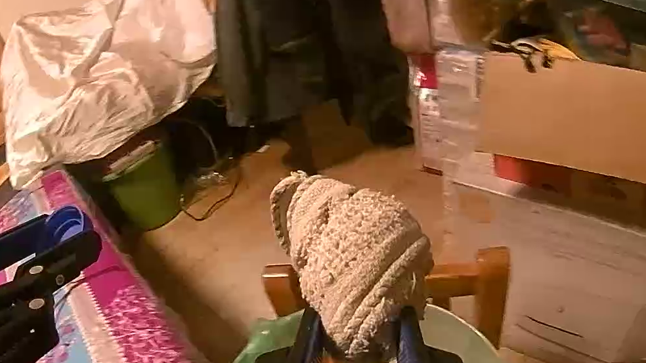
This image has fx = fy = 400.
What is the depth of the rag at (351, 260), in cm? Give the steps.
Physical span ~ 4.1 cm
Edges: (301, 288), (417, 224)
Span in the image = sqrt((417 - 301)**2 + (288 - 224)**2) = 132 px
Depth = focal length * physical span / span in the image = 400 * 4.1 / 132 = 12.4 cm
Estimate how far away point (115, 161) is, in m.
1.254
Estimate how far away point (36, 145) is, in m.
1.019
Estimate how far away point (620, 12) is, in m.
0.342
